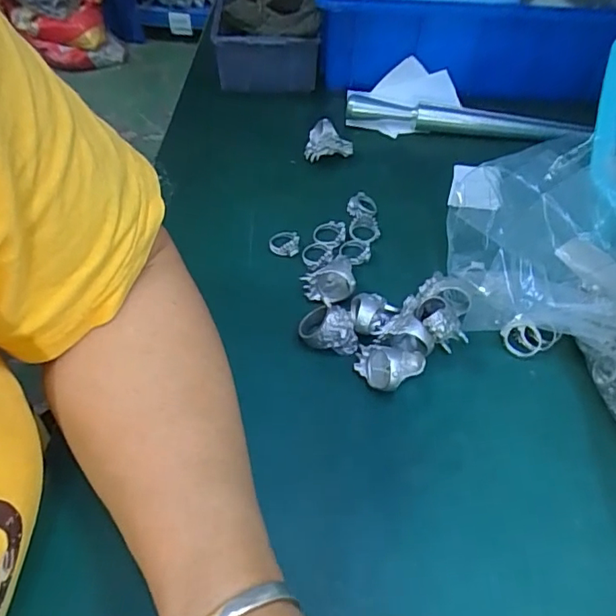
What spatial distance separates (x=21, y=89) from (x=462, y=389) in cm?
26.2

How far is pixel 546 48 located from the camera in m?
0.448

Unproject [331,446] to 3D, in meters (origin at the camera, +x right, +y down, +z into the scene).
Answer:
(0.013, 0.076, 0.286)

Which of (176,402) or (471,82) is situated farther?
(471,82)

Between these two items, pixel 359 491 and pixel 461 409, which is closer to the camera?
pixel 359 491

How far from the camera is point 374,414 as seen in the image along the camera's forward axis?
0.298m

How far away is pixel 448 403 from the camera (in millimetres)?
303

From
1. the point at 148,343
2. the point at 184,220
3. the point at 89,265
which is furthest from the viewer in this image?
the point at 184,220

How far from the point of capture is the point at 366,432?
292mm

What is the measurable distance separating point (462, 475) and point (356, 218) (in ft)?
0.633

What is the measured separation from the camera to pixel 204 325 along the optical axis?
10.29 inches

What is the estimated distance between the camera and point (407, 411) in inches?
11.79

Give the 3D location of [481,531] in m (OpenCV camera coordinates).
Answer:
(0.087, 0.112, 0.259)

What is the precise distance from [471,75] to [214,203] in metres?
0.259

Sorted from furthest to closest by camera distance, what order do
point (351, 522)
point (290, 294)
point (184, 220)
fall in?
point (184, 220) > point (290, 294) > point (351, 522)

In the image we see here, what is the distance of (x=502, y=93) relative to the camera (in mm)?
482

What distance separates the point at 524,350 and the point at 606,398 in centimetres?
5.1

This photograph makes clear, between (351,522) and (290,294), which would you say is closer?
(351,522)

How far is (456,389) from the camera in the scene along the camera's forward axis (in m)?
0.310

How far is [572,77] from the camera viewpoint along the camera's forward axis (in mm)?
470

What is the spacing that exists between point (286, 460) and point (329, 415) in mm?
36

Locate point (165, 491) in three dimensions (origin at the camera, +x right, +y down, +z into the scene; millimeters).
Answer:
(-56, 73, 204)

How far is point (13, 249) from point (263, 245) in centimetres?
20.9
